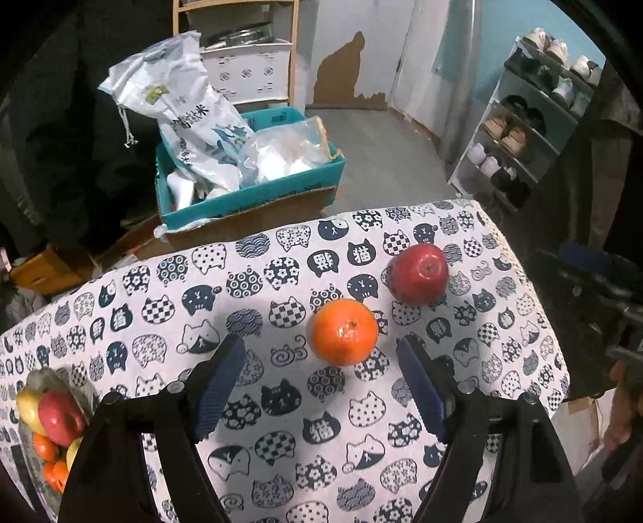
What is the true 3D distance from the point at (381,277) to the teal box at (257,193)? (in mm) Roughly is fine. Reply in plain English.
Close to 245mm.
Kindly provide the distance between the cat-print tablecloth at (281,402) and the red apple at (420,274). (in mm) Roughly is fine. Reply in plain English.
My estimate is 201mm.
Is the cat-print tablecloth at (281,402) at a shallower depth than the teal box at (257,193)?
Yes
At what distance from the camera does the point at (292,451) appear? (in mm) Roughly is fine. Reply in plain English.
The depth is 194mm.
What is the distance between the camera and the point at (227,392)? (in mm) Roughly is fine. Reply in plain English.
Its depth is about 86mm.
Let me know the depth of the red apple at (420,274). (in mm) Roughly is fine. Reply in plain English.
It's 259mm away.
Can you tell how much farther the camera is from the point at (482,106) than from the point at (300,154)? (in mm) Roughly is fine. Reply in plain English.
Just about 430mm.
